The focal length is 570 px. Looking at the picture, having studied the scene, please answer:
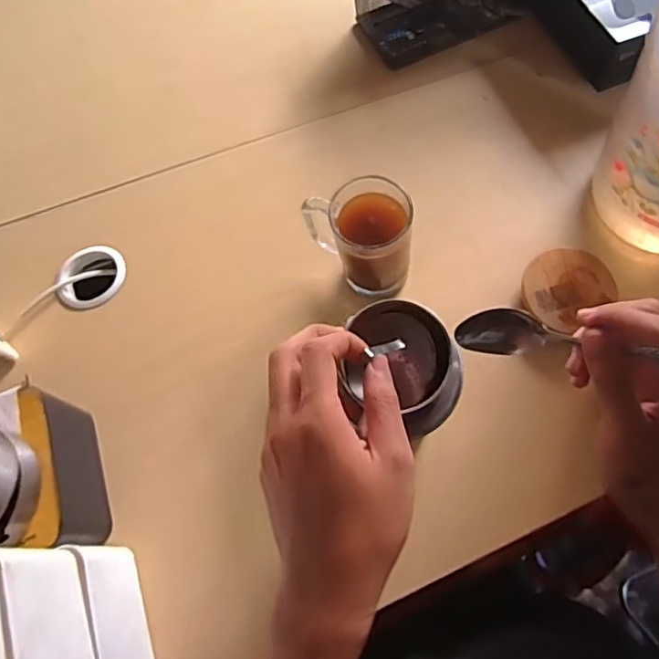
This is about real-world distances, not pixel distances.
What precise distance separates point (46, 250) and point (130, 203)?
0.305 ft

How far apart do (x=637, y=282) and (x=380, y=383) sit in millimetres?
335

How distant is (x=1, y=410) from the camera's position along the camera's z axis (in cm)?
49.7

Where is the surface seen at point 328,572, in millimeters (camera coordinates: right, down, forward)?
(2, 120, 322)

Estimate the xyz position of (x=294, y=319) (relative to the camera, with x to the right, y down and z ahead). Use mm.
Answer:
(-32, -14, 581)

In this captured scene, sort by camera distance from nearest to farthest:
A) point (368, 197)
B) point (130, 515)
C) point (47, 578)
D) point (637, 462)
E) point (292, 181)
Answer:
1. point (637, 462)
2. point (47, 578)
3. point (368, 197)
4. point (130, 515)
5. point (292, 181)

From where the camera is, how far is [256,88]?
67.6 cm

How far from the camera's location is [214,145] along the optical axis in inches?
25.82

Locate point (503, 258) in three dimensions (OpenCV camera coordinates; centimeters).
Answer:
(17.7, -7.3, 55.6)

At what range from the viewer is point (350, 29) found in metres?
0.686

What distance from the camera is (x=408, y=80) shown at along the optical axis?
2.123 feet

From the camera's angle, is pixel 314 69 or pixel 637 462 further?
pixel 314 69

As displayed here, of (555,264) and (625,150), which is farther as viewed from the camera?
(555,264)

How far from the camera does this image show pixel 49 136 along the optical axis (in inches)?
27.11

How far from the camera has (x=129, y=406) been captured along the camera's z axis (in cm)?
58.0

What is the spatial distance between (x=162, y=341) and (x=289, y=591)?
0.325 metres

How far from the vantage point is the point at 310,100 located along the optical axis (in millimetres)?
662

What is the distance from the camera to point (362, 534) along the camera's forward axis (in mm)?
322

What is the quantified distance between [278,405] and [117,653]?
0.763 feet

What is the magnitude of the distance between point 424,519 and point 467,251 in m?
0.249

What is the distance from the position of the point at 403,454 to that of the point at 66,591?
9.56 inches

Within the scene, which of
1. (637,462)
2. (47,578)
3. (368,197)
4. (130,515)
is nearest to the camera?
(637,462)

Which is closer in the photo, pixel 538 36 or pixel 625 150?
pixel 625 150
